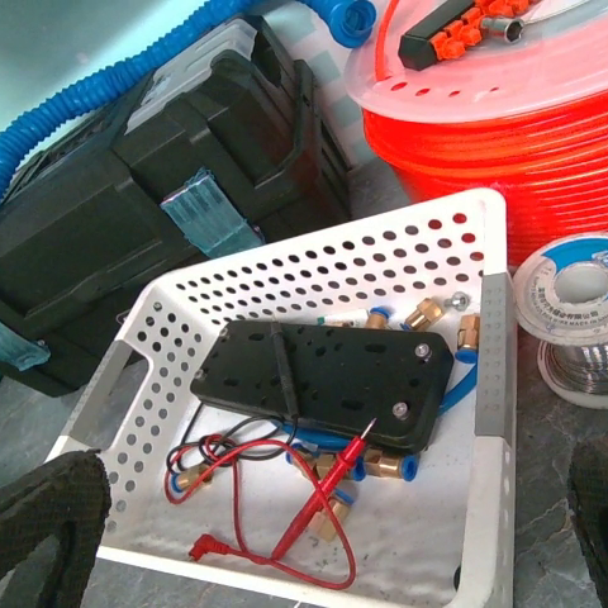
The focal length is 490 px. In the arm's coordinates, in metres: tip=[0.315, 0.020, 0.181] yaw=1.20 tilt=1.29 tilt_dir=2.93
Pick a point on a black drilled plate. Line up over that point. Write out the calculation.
Black drilled plate: pixel (352, 373)
Where the gripper would land: (472, 592)
Offset right in the image ≈ -0.063 m
Offset up in the image ≈ 0.141 m
Image right, in the arm's axes = (cos(yaw), sin(yaw)) = (cos(1.20), sin(1.20)) = (0.362, 0.932)
Image up, in the arm's axes = (-sin(yaw), cos(yaw)) = (-0.932, 0.362)
Move = offset right * image right + offset up * image up = -0.063 * (0.362, 0.932) + 0.141 * (-0.932, 0.362) = (-0.154, -0.008) m
Goal = tip + move = (0.315, 0.020) + (-0.154, -0.008) = (0.161, 0.012) m
Length of the move = sqrt((-0.154)^2 + (-0.008)^2) = 0.154 m
Lined up before the move (within 0.02 m)? 0.154 >= 0.02, so no
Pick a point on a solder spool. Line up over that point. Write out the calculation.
Solder spool: pixel (592, 290)
Where the gripper would land: (472, 592)
Offset right in the image ≈ 0.072 m
Offset up in the image ≈ 0.117 m
Image right, in the arm's axes = (cos(yaw), sin(yaw)) = (cos(1.20), sin(1.20)) = (0.362, 0.932)
Image up, in the arm's axes = (-sin(yaw), cos(yaw)) = (-0.932, 0.362)
Move = offset right * image right + offset up * image up = 0.072 * (0.362, 0.932) + 0.117 * (-0.932, 0.362) = (-0.083, 0.109) m
Goal = tip + move = (0.315, 0.020) + (-0.083, 0.109) = (0.232, 0.129) m
Length of the move = sqrt((-0.083)^2 + 0.109^2) = 0.137 m
Lined up before the move (within 0.02 m)? 0.137 >= 0.02, so no
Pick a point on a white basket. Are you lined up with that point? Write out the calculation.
White basket: pixel (431, 250)
Where the gripper would land: (472, 592)
Offset right in the image ≈ 0.005 m (as if seen from straight overhead; perspective puts the point's pixel left of the landing spot)
Offset up in the image ≈ 0.194 m
Image right, in the arm's axes = (cos(yaw), sin(yaw)) = (cos(1.20), sin(1.20)) = (0.362, 0.932)
Image up, in the arm's axes = (-sin(yaw), cos(yaw)) = (-0.932, 0.362)
Move = offset right * image right + offset up * image up = 0.005 * (0.362, 0.932) + 0.194 * (-0.932, 0.362) = (-0.179, 0.075) m
Goal = tip + move = (0.315, 0.020) + (-0.179, 0.075) = (0.136, 0.095) m
Length of the move = sqrt((-0.179)^2 + 0.075^2) = 0.194 m
Lined up (within 0.02 m)? 0.194 >= 0.02, so no
